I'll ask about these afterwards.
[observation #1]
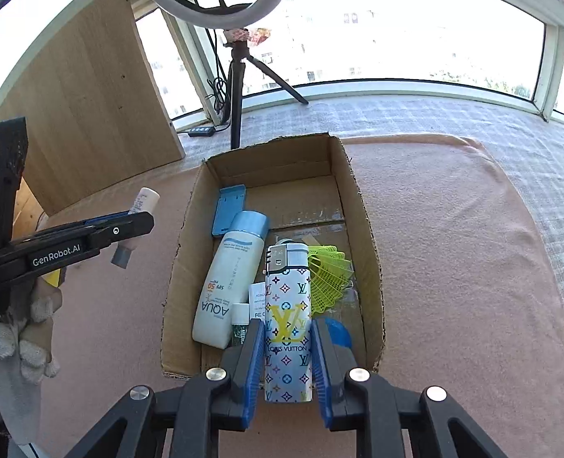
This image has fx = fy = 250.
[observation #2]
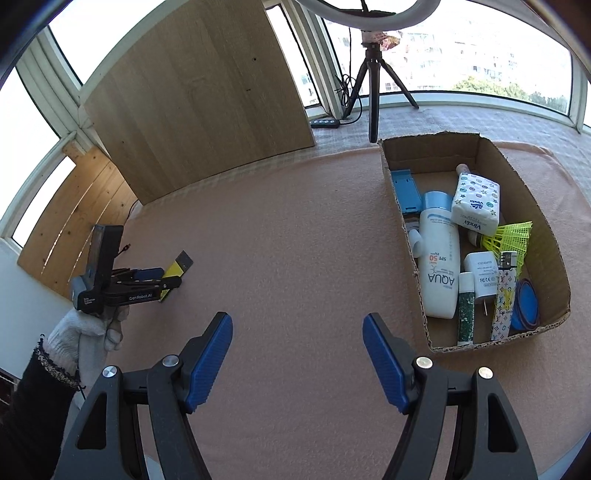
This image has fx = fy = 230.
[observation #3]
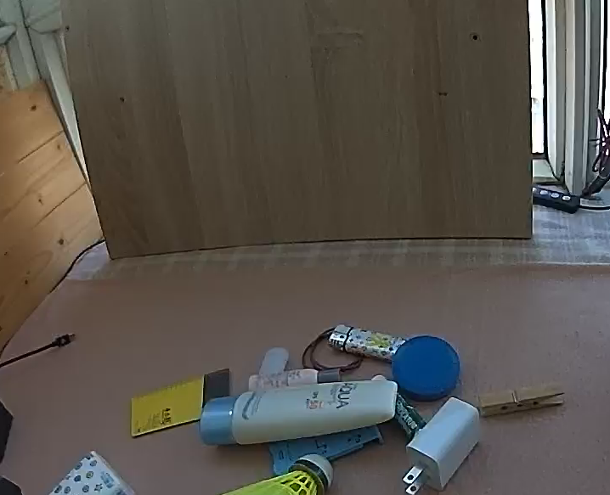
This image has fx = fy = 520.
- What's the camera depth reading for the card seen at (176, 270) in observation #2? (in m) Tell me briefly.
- Roughly 0.356 m.
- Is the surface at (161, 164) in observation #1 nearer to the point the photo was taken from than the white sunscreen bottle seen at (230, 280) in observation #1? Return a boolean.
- False
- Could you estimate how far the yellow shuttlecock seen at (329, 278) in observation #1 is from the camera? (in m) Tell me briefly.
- 0.211 m or so.
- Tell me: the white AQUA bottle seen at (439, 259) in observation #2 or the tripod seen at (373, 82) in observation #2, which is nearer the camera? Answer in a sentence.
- The white AQUA bottle is the nearer one.
